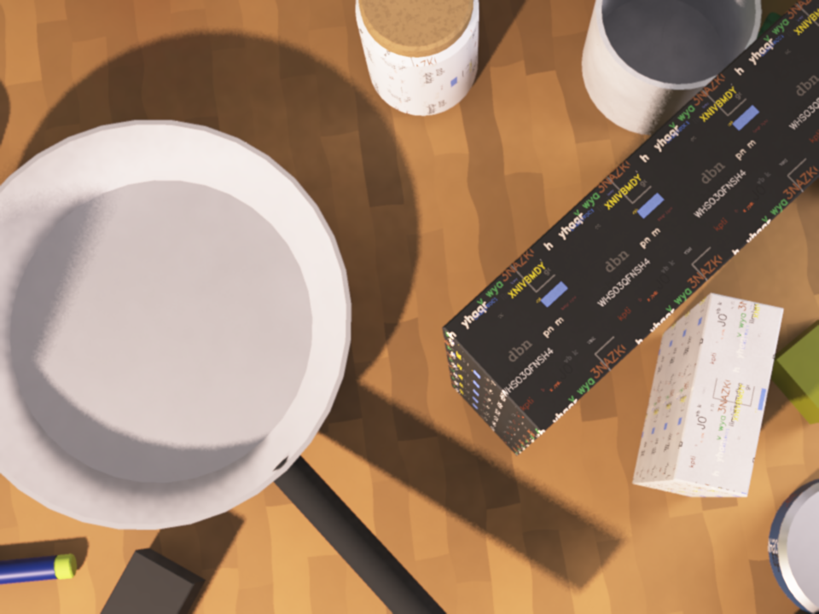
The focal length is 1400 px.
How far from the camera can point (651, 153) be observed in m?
0.556

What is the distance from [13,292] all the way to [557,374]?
43.3cm

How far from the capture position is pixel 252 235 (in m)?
0.856

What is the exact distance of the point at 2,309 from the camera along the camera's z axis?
2.790 feet

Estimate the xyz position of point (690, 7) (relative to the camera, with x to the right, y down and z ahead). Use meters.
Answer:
(0.174, -0.185, 0.864)

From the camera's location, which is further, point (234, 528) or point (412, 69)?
point (234, 528)

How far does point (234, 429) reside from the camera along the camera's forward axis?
84.1cm

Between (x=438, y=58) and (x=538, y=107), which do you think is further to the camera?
(x=538, y=107)

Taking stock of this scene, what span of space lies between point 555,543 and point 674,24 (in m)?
0.326

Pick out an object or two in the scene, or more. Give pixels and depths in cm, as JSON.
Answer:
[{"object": "box", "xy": [709, 399], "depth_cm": 66.5}]

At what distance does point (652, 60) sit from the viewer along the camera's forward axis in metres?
0.860

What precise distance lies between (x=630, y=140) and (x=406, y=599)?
0.310 m

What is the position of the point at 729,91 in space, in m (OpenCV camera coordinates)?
(0.128, -0.086, 0.558)

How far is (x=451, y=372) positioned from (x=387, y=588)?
13.1cm

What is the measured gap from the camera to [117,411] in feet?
2.773

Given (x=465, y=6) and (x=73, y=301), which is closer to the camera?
(x=465, y=6)

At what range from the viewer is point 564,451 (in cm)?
83.4

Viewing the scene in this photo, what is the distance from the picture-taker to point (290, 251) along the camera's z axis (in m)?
0.854
